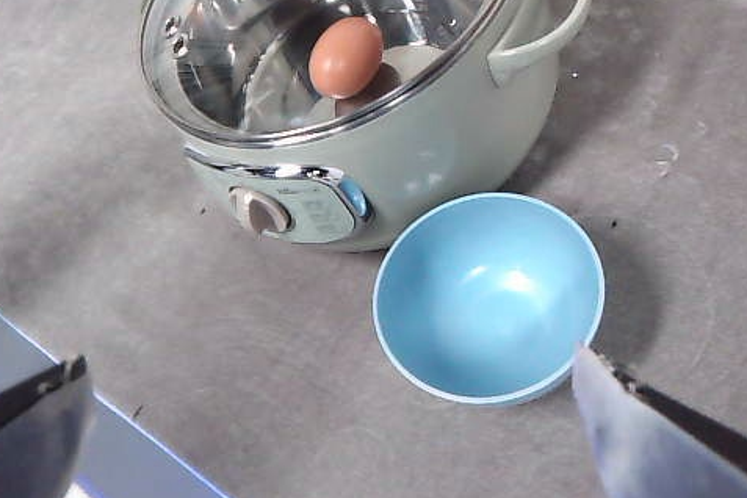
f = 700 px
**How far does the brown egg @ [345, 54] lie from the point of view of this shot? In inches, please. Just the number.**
17.6

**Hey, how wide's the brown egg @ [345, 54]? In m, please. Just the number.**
0.043

